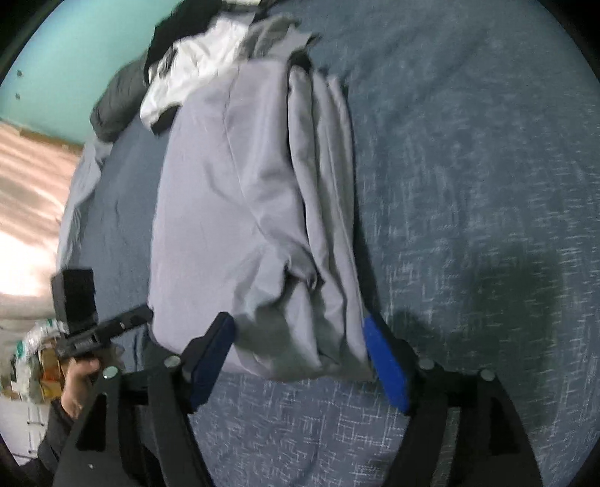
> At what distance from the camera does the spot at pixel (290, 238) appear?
about 14.6 cm
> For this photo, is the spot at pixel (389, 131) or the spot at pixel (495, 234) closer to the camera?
the spot at pixel (495, 234)
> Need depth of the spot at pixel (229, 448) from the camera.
about 19.1 cm
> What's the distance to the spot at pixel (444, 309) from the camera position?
about 13.5 cm
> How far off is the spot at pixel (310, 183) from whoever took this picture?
about 15.3 cm
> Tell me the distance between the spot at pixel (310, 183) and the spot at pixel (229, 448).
about 28.6 cm
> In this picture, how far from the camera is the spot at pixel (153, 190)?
about 38.4 cm
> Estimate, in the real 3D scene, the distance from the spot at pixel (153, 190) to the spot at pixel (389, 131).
about 42.5 cm
